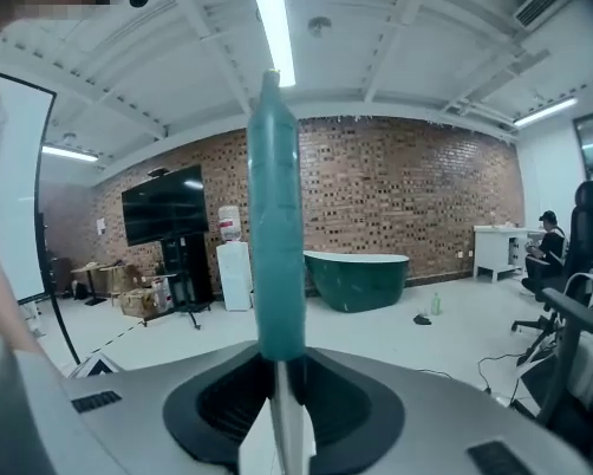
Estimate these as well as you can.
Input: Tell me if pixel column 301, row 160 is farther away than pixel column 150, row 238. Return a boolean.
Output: true
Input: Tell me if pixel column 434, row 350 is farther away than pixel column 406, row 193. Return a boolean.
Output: false
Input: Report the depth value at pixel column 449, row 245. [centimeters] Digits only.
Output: 225
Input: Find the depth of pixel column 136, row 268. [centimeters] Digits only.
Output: 249
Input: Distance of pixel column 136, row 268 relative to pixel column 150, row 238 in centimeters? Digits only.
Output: 155
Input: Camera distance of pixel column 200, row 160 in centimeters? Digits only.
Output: 235
